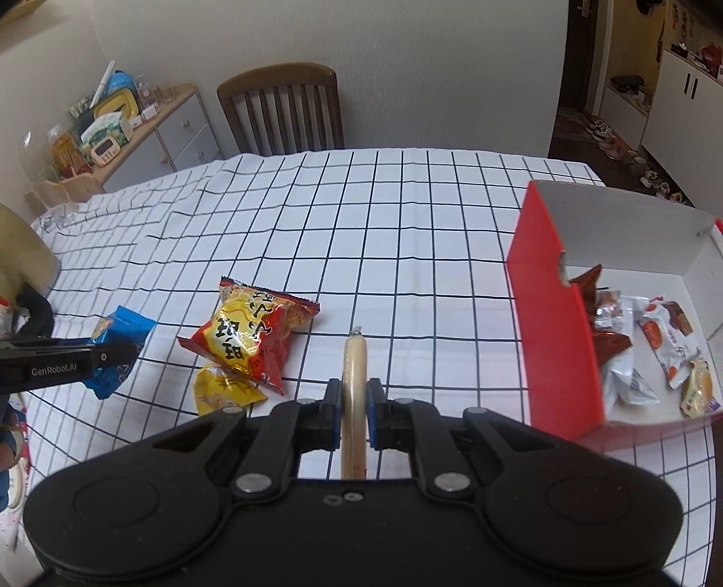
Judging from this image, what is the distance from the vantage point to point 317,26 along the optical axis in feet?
2.493

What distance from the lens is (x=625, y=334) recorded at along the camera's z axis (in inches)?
8.18

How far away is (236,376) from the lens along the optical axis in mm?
263

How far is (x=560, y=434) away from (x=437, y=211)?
288 mm

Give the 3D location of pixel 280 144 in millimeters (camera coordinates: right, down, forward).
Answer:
(-269, -592, 1100)

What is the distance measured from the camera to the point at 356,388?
5.01 inches

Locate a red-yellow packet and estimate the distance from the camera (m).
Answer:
[249,334], 0.250 m

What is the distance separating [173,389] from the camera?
29.0 centimetres

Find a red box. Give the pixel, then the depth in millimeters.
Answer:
[556,325], 201 millimeters

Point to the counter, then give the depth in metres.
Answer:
(407, 217), 0.383 metres

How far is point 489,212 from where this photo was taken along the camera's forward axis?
0.373 m

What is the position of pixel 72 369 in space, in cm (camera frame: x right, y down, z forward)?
(-17.5, 3.8, 15.2)

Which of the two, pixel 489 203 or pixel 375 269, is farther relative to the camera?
pixel 489 203

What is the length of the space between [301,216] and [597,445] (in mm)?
391

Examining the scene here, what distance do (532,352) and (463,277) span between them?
10.9 cm

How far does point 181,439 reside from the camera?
7.1 centimetres

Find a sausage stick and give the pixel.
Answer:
(353, 375)

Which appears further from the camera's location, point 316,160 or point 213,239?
point 316,160

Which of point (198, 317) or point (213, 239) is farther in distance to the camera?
point (213, 239)

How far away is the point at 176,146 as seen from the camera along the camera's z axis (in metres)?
0.861

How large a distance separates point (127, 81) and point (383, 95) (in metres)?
0.908
